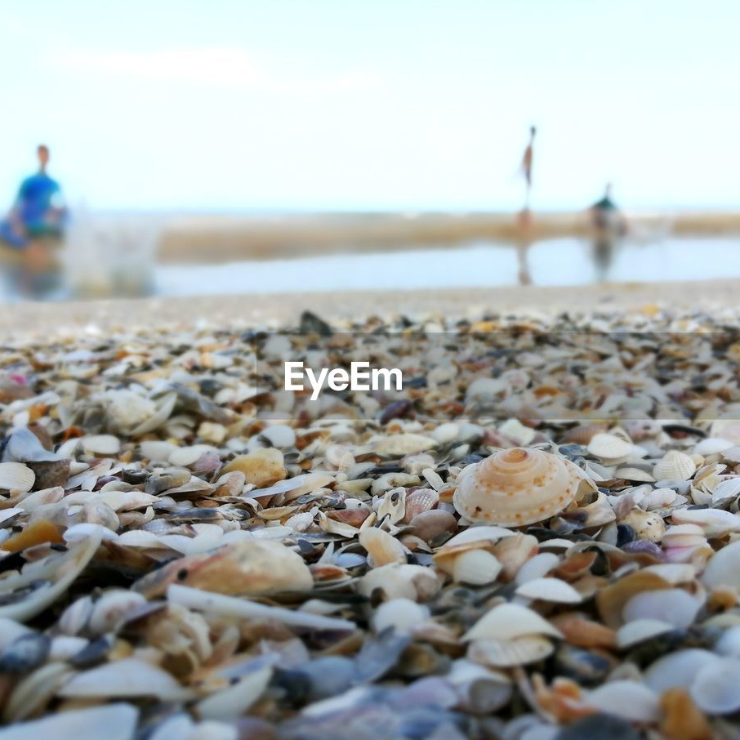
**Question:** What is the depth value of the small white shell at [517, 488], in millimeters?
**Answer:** 291

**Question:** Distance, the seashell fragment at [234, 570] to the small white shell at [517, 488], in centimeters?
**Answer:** 7.6

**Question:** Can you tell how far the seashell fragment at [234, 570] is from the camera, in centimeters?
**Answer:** 25.7

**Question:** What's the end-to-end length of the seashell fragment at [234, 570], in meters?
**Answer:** 0.039

